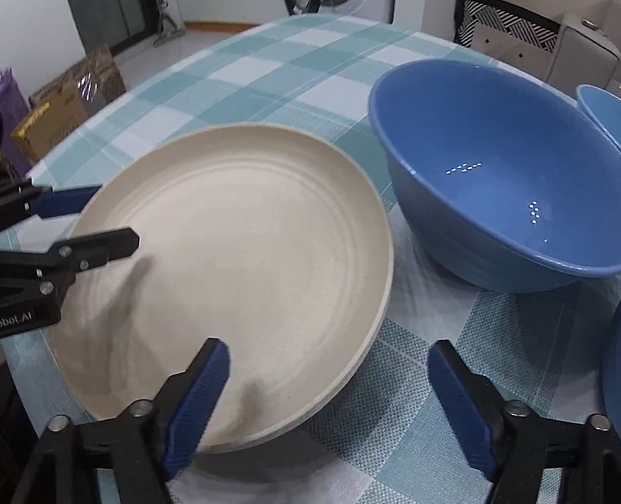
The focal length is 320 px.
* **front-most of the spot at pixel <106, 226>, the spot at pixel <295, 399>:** The spot at pixel <295, 399>
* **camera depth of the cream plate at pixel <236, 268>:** 0.180 m
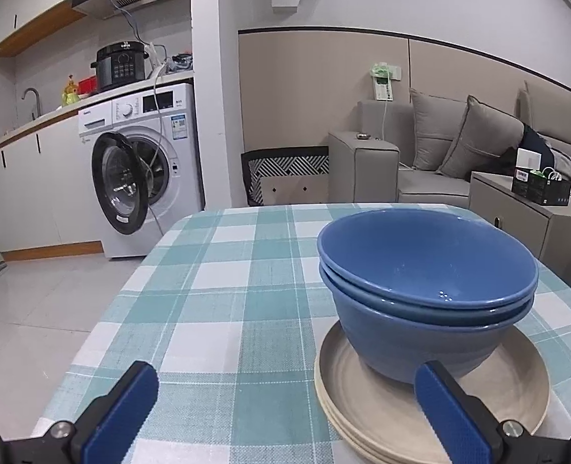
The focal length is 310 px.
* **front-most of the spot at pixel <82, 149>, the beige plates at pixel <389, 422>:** The beige plates at pixel <389, 422>
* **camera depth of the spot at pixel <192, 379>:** 0.242 m
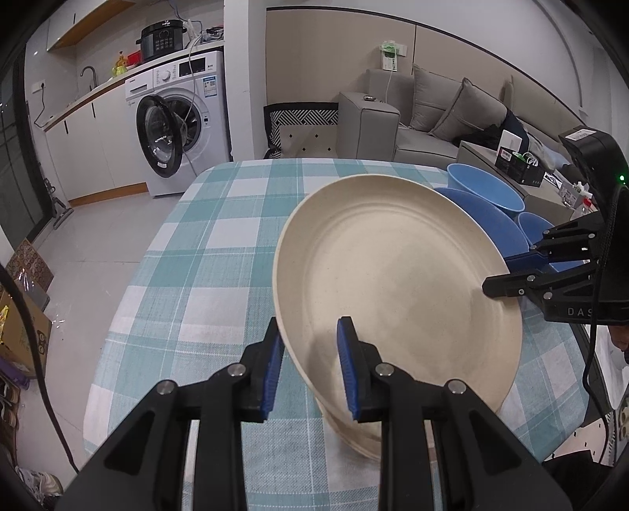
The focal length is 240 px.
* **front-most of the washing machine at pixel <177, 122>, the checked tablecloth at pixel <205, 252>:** The checked tablecloth
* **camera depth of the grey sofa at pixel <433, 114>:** 1.180 m
